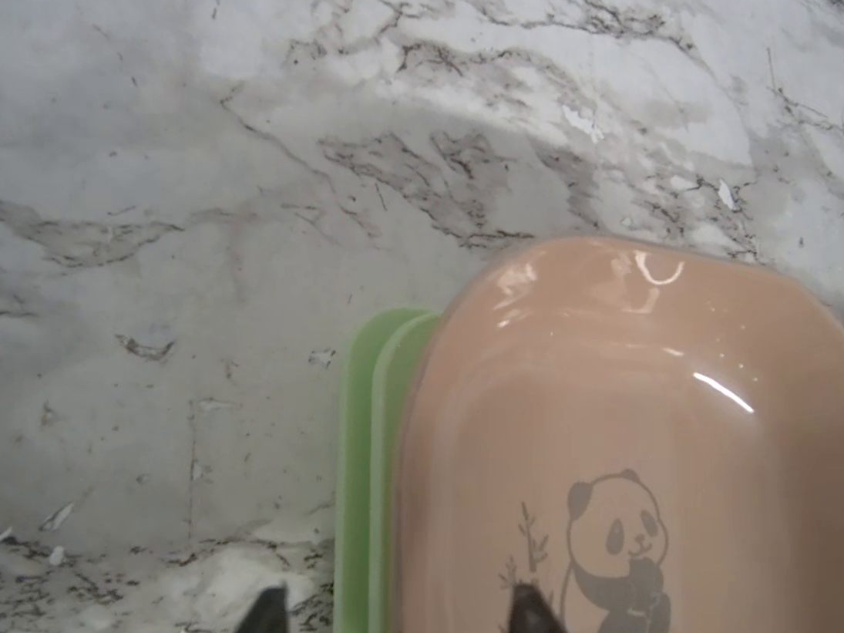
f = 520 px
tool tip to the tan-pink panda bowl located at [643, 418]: 113 millimeters.
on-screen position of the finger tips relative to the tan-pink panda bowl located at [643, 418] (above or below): Below.
